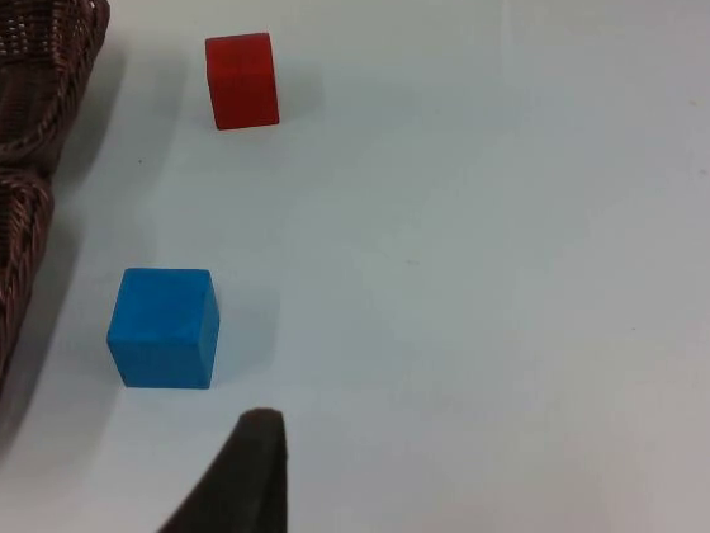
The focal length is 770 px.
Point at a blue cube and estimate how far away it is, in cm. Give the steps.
Pixel: (164, 329)
Edge pixels: (162, 269), (162, 386)
Size in pixels = 386 - 269 = 117 px
Physical size ~ 6.6 cm
Distance = focal length * physical size / size in pixels = 770 * 6.6 / 117 = 43.4 cm
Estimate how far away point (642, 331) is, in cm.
45.3
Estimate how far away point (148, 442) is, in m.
0.419
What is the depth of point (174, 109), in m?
0.602
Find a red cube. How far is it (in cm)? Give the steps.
Pixel: (240, 60)
Edge pixels: (236, 35), (246, 126)
Size in pixels = sqrt((246 - 236)**2 + (126 - 35)**2) = 92 px
Physical size ~ 6.6 cm
Distance = focal length * physical size / size in pixels = 770 * 6.6 / 92 = 55.2 cm
